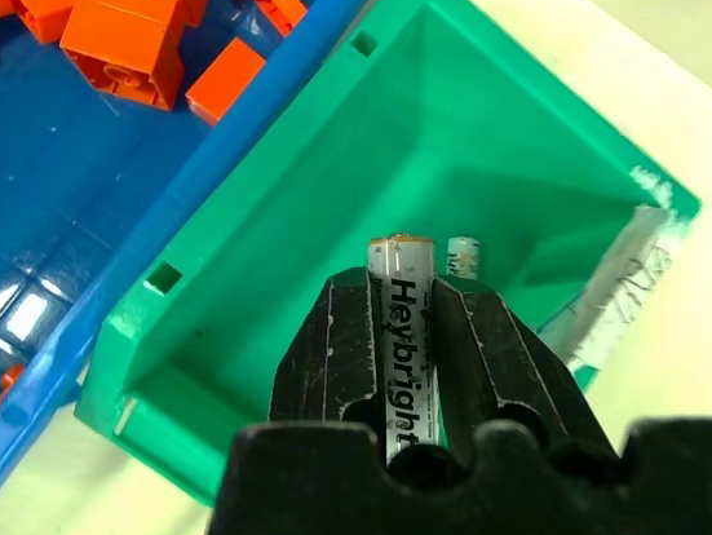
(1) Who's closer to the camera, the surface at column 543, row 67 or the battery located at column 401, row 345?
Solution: The battery located at column 401, row 345
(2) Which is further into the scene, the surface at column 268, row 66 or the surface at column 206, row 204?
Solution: The surface at column 268, row 66
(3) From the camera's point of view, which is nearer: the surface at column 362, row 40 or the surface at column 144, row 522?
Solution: The surface at column 362, row 40
